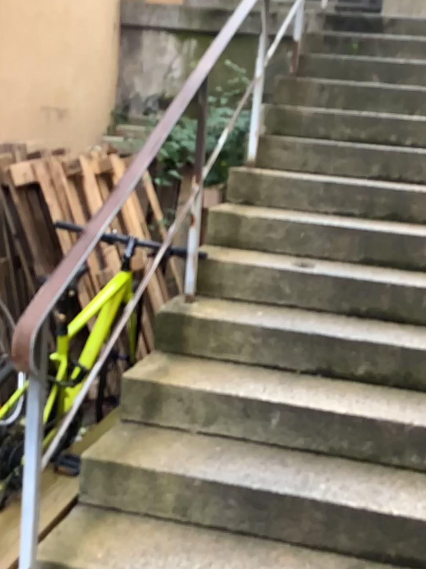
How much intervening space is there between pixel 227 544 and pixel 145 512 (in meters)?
0.28

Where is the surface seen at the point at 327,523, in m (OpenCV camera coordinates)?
(0.34, 0.71, 2.17)

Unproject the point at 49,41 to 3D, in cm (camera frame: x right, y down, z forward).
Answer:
(-95, -142, 450)

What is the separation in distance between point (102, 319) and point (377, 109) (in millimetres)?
2411

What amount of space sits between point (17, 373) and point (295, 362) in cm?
109

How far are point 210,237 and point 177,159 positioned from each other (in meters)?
1.47

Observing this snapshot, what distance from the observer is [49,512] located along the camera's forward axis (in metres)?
2.36

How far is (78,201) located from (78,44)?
1691mm

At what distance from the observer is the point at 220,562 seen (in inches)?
83.5

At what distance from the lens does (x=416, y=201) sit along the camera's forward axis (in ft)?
11.7

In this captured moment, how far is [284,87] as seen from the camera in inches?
176

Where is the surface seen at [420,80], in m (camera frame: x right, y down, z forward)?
(1.32, -1.29, 4.71)

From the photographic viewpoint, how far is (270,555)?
2171 millimetres

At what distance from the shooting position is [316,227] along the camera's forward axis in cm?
335

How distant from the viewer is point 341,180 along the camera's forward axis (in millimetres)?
3692

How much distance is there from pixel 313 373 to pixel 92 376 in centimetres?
80

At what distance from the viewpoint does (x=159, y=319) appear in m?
2.94

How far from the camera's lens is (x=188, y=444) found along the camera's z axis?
251 cm
